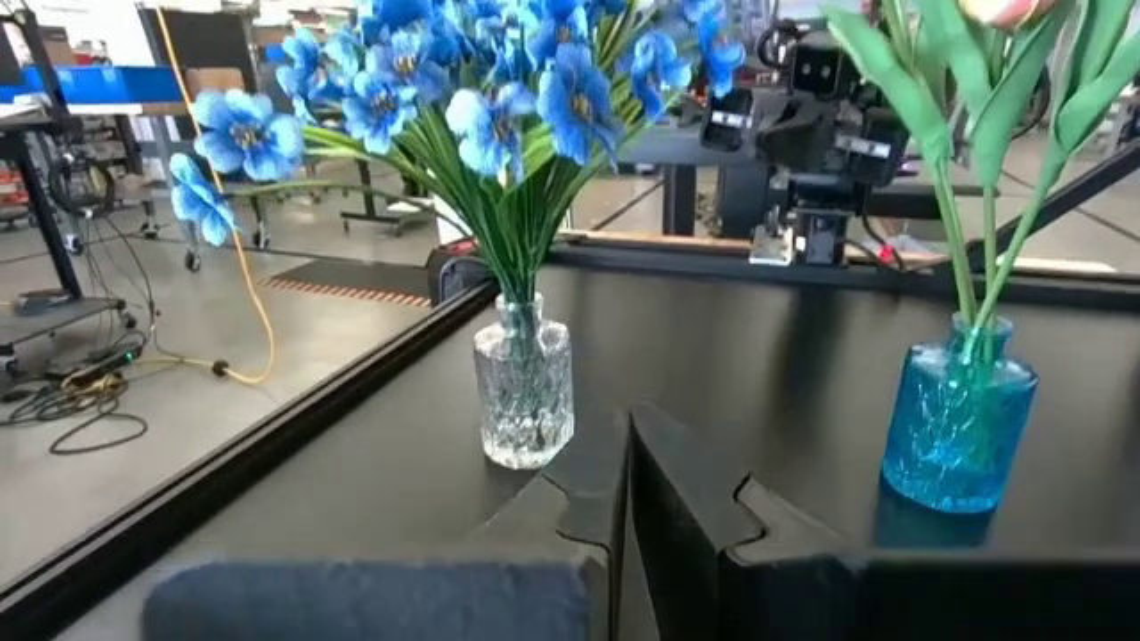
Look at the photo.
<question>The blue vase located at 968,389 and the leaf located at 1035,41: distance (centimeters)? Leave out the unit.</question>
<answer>16.7</answer>
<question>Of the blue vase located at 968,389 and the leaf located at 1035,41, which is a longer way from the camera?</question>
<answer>blue vase</answer>
